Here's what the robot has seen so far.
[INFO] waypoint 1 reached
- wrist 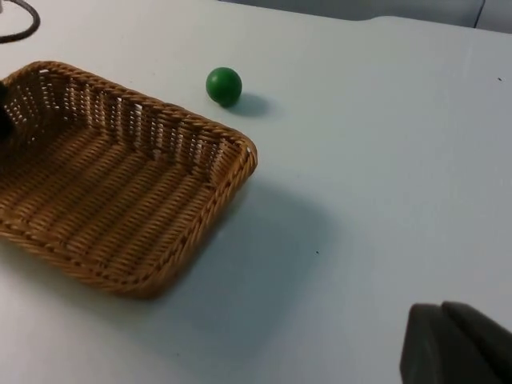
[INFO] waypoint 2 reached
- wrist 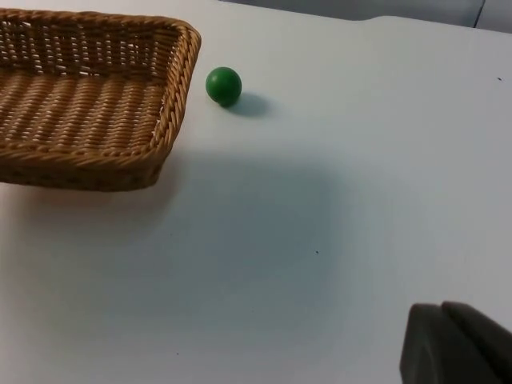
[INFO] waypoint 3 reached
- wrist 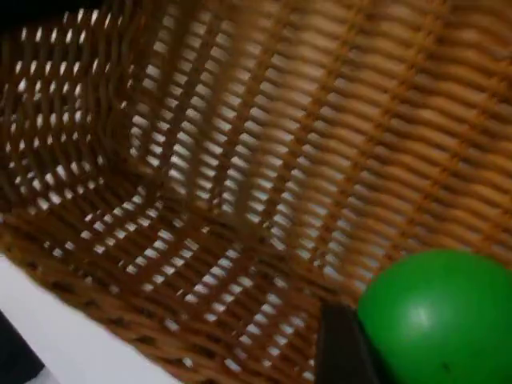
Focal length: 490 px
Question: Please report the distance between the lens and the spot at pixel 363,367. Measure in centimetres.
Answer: 8.8

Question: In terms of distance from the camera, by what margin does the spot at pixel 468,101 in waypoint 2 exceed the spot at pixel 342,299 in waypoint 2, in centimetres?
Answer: 17.6

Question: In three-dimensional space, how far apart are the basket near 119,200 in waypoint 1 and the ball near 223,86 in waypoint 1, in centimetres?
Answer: 18.5

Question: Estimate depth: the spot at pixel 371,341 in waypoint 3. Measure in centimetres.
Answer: 12.0

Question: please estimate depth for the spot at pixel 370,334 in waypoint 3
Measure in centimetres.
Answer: 12.3

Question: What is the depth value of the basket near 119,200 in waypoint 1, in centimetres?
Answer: 49.0

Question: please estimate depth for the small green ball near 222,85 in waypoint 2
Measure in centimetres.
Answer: 56.8

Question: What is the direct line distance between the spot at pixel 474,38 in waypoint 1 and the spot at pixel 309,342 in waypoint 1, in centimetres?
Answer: 52.4

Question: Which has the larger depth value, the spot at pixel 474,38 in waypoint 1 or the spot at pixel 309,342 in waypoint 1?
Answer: spot at pixel 474,38 in waypoint 1

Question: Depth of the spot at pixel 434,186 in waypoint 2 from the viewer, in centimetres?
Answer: 51.2

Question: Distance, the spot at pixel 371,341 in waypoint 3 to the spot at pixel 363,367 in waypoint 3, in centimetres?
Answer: 3.3

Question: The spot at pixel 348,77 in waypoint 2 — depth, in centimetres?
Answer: 63.5

